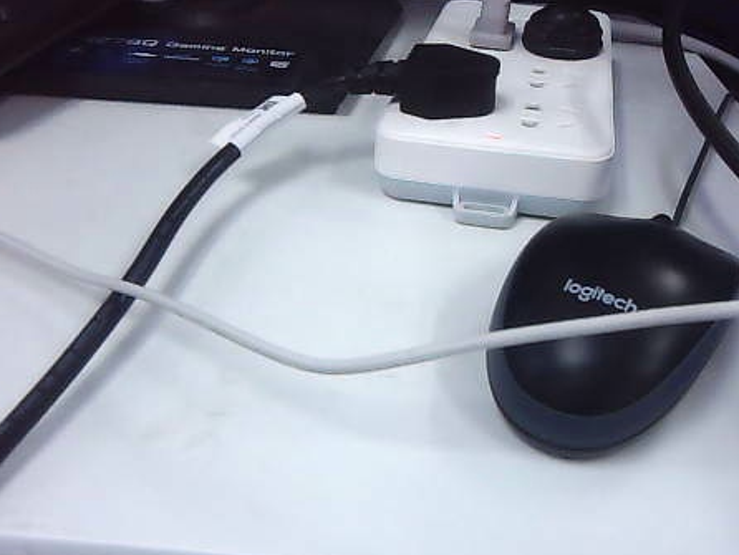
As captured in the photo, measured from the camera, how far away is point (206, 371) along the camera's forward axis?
0.730 ft

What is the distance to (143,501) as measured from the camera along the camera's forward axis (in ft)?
0.61

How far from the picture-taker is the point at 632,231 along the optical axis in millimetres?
224

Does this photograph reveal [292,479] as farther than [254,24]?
No

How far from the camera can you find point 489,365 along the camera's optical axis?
0.20 m

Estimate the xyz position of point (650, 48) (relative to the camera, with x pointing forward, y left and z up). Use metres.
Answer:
(0.475, -0.179, 0.146)

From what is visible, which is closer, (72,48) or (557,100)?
(557,100)

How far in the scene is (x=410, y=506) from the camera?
7.27 inches

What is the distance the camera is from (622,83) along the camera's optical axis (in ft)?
1.37

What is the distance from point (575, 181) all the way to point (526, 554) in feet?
0.52

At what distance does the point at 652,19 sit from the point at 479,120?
0.29 meters

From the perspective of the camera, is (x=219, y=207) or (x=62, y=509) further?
(x=219, y=207)

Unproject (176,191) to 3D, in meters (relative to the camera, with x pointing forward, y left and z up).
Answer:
(0.308, 0.076, 0.034)

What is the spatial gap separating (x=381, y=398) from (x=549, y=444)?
49 millimetres

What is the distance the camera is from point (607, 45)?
0.39 meters

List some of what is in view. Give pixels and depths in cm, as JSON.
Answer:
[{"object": "mouse", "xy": [598, 376], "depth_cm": 18.9}]

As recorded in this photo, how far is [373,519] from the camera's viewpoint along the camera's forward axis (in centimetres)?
18.1

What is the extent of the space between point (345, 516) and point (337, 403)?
1.49 inches
